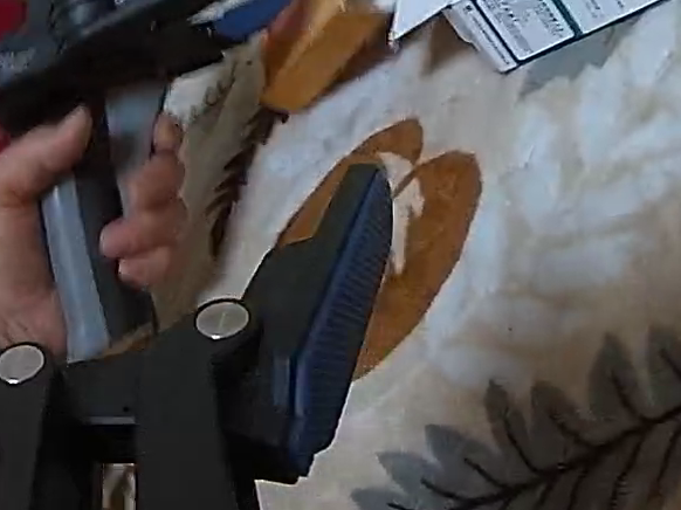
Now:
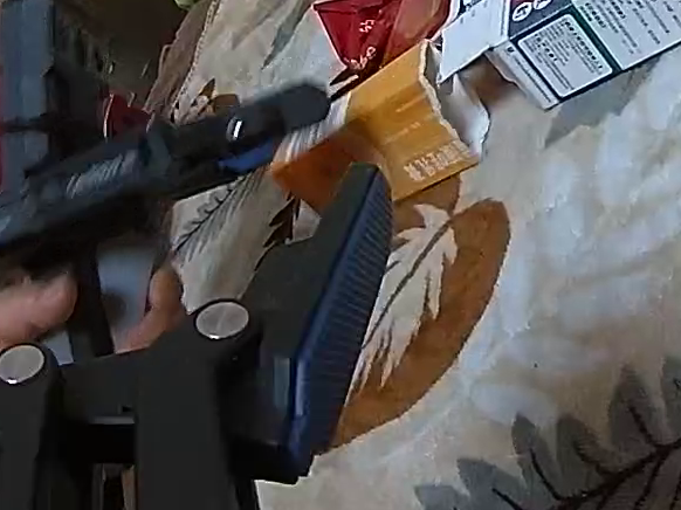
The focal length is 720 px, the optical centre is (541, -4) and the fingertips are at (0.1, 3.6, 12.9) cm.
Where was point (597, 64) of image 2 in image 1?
[558, 27]
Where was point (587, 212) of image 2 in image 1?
[566, 169]
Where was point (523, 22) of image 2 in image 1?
out of view
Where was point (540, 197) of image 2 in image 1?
[513, 151]
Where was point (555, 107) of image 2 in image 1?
[515, 69]
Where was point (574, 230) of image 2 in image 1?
[551, 187]
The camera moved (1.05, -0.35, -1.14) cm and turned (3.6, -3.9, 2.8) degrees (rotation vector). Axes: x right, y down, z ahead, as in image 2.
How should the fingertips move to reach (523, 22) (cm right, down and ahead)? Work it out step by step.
Same point in image 1: out of view, so can't triangulate
Depth ~ 26.2 cm
Right of the camera = (x - centre x) * depth / focal length = (523 - 541) * 26.2 / 720 = -0.7 cm
Down from the camera = (y - centre y) * depth / focal length = (22 - (-4)) * 26.2 / 720 = 0.9 cm
Offset = (right, down, depth) - fingertips = (-0.7, 0.9, 26.2) - (0.1, 3.6, 12.9) = (-0.8, -2.7, 13.3) cm
Between the fingers? no
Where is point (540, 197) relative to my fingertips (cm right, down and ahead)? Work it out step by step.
Same point in image 1: (513, 151)
Lens distortion: small
With the camera's turn undone = (513, 151) rotated by (-3.6, 3.9, -2.8) degrees = (571, 199)
Shift in x = 571 - 540 = 31 px
Pixels from centre = 571 - 541 = 30 px
Depth = (focal length * move right - pixels from centre * move ahead) / shift = (720 * 1.05 - 30 * (-1.14)) / 31 = (756 - (-34.2)) / 31 = 790.2 / 31 = 25.5 cm
Right of the camera ~ -0.1 cm
Down from the camera ~ 7.3 cm
Offset = (right, down, depth) - fingertips = (-0.1, 7.3, 25.5) - (0.1, 3.6, 12.9) = (-0.2, 3.7, 12.6) cm
Between the fingers? no
